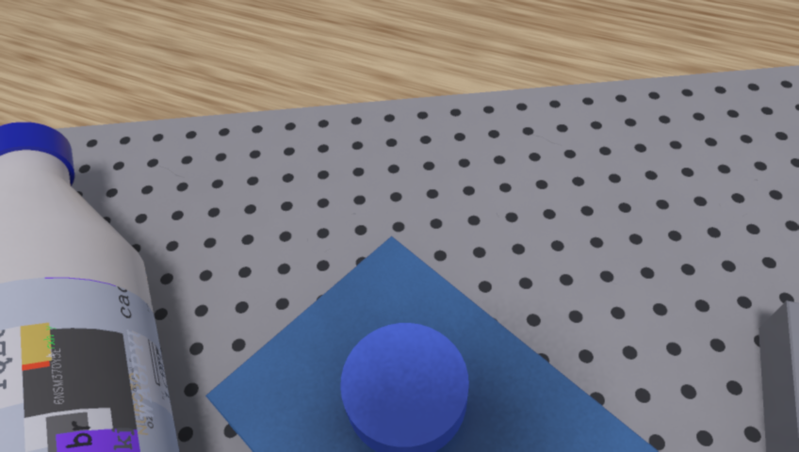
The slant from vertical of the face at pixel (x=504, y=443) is 90 deg.
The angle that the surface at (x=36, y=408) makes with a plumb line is 66 deg.
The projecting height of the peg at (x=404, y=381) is 0.014 m.
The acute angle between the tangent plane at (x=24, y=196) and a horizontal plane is 34 deg.
